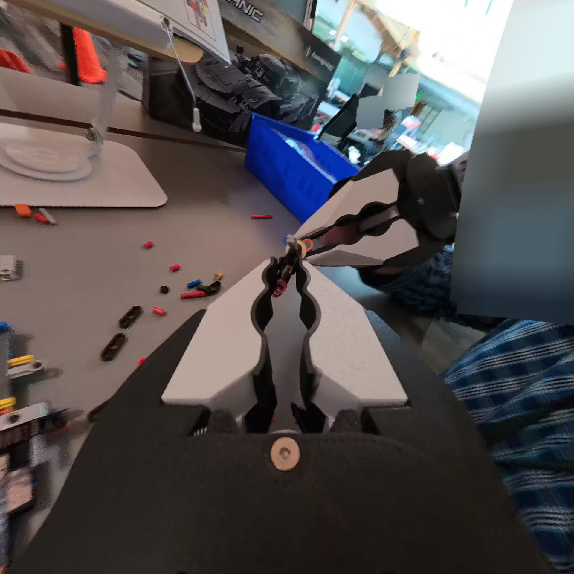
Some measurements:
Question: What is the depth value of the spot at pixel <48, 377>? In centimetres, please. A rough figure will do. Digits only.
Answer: 16

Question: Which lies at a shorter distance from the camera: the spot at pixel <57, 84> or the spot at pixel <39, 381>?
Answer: spot at pixel <39, 381>

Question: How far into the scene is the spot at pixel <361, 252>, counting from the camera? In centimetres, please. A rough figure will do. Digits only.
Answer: 17

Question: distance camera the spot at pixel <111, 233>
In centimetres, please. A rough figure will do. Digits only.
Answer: 26

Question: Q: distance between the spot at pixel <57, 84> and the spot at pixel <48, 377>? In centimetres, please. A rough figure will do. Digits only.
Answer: 56

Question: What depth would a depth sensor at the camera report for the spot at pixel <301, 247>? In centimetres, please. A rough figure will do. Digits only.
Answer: 15

